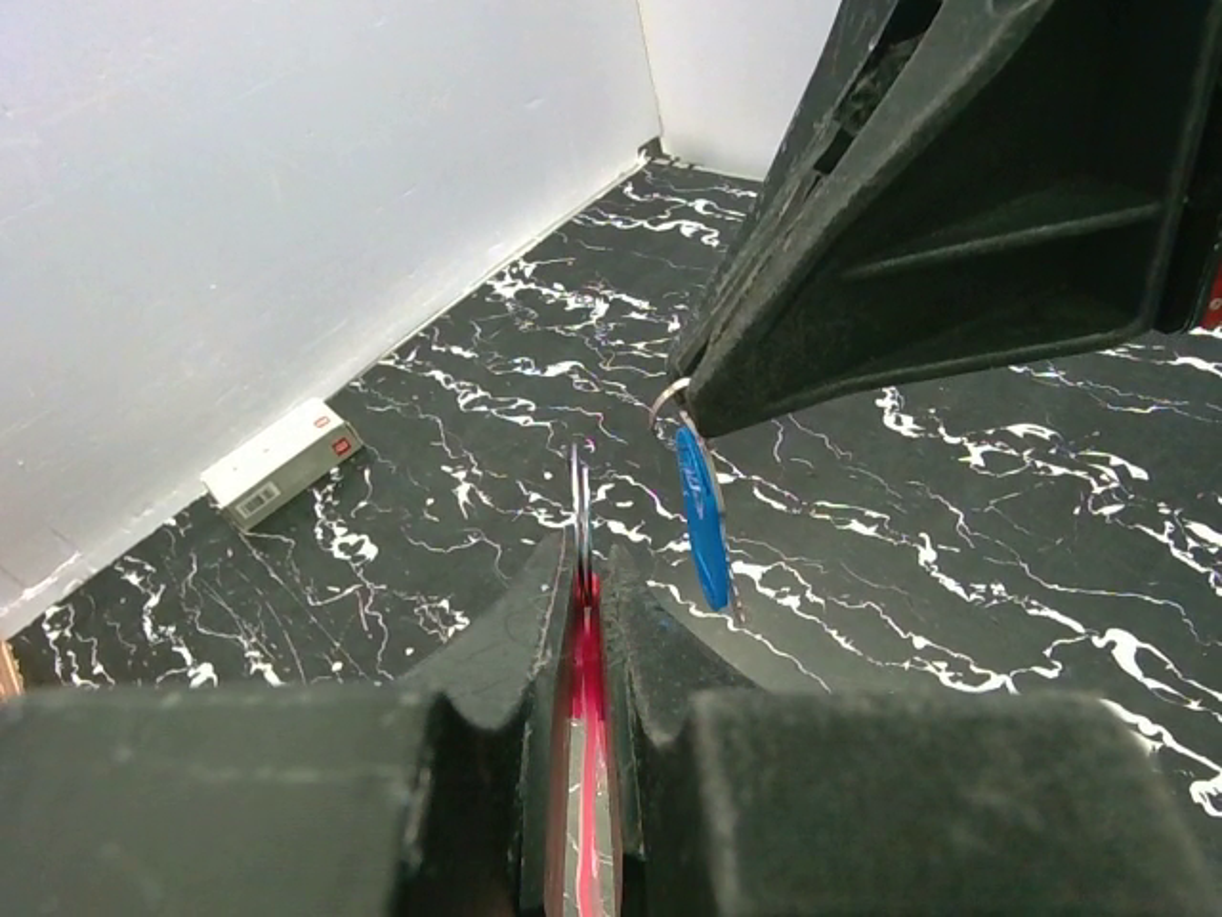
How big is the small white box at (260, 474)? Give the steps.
True size ~ 11.0 cm
Edges: (218, 506), (338, 419)
Size in pixels = sqrt((338 - 218)**2 + (506 - 419)**2) = 148 px
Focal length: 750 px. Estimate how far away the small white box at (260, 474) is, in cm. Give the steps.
Distance = focal length * true size / size in pixels = 750 * 11.0 / 148 = 55.7 cm
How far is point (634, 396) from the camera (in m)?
0.576
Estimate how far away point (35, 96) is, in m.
0.493
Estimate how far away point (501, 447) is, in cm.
57.5
